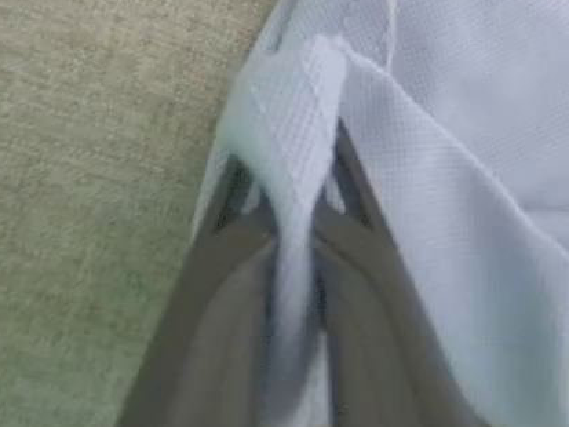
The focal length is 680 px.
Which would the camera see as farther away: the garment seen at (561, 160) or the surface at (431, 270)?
The garment seen at (561, 160).
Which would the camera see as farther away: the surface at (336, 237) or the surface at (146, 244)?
The surface at (146, 244).
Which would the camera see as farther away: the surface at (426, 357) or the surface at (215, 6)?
The surface at (215, 6).
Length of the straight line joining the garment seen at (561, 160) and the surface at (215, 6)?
7.8 centimeters.
